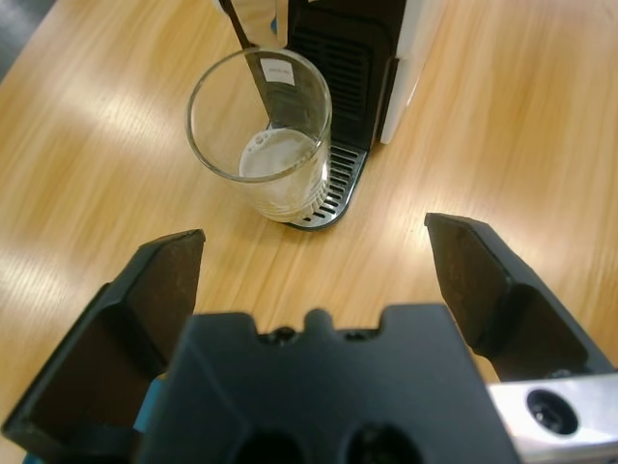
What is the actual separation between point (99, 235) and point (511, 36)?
414mm

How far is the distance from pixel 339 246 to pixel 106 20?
354 mm

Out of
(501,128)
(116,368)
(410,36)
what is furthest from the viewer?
(501,128)

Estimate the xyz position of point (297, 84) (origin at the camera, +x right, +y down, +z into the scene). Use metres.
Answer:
(-0.010, -0.091, 0.157)

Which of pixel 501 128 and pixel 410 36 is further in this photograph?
pixel 501 128

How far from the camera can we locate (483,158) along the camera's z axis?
239 mm

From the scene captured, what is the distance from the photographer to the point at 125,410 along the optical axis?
73 mm

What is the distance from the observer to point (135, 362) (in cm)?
7.8

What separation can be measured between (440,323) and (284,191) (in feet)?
0.372

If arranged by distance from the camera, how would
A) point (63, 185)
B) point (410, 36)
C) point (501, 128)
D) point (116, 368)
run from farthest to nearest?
point (63, 185) > point (501, 128) > point (410, 36) > point (116, 368)

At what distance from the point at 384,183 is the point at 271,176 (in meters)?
0.136

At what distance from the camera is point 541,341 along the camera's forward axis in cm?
6.9

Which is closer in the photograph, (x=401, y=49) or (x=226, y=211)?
(x=401, y=49)

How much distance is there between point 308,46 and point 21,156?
31.6 cm

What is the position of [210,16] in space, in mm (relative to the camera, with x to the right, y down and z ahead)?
(-108, -239, 290)

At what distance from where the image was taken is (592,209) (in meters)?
0.224

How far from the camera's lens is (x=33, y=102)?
0.944 feet

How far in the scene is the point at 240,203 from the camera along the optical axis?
9.74 inches

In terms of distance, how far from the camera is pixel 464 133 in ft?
0.801

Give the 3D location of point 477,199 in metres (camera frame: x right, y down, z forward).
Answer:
(0.132, -0.041, 0.232)

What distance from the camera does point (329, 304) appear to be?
8.88 inches

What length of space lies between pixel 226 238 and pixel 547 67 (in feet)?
1.056

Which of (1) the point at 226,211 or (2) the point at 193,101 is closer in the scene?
(2) the point at 193,101
